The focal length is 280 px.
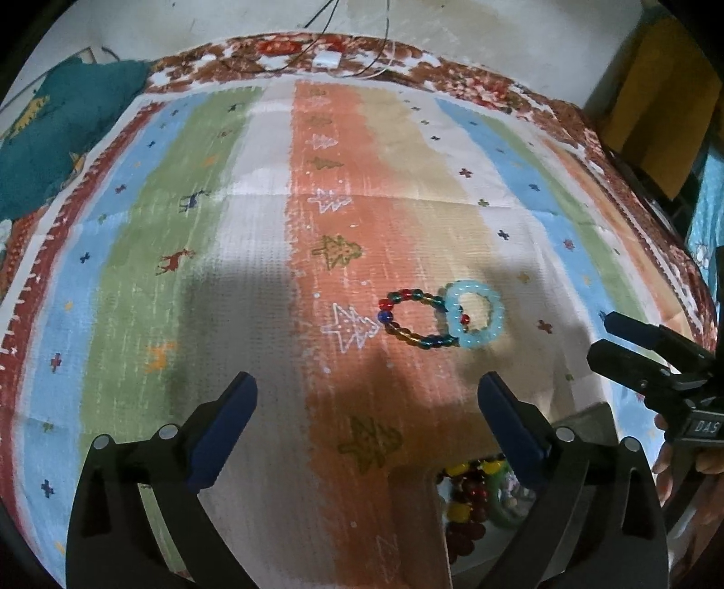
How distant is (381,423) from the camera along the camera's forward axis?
0.544 ft

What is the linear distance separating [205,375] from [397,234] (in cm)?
20.2

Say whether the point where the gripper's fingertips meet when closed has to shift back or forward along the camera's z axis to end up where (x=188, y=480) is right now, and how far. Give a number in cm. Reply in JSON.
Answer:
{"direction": "back", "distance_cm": 8.3}

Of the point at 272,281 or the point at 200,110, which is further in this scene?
the point at 200,110

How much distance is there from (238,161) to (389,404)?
0.997 feet

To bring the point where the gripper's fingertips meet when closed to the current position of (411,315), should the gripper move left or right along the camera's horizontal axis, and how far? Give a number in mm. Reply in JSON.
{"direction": "right", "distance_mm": 35}

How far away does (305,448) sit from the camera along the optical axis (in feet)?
0.484

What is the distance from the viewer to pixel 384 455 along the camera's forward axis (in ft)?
0.510

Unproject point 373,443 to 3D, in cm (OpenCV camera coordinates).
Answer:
(0.4, 9.0, 15.8)

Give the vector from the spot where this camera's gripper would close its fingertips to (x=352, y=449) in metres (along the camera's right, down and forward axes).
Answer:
(-0.009, 0.057, 0.023)

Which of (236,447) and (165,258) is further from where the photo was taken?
(165,258)

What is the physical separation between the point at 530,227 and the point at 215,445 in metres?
0.382

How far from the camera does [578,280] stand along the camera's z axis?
288mm

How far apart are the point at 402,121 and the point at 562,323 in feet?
1.310

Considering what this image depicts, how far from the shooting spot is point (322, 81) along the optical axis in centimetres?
46.5

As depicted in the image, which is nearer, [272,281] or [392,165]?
[272,281]

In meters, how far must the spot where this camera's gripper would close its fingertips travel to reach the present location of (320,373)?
0.055

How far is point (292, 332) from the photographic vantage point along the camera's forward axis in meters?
0.186

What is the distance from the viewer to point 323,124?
354 millimetres

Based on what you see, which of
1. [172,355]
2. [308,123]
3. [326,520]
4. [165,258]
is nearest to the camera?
[326,520]

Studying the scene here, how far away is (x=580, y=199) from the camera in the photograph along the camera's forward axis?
0.435 meters

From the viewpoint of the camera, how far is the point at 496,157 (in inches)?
16.13

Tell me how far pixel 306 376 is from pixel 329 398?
2.1cm

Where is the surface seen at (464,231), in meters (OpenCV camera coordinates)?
(0.105, -0.072, 0.280)

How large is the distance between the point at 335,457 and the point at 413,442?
5.2cm

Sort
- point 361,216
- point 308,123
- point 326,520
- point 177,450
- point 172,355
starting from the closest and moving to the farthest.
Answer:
point 177,450
point 326,520
point 172,355
point 361,216
point 308,123

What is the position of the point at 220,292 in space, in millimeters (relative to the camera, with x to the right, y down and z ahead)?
(-110, -6, 190)
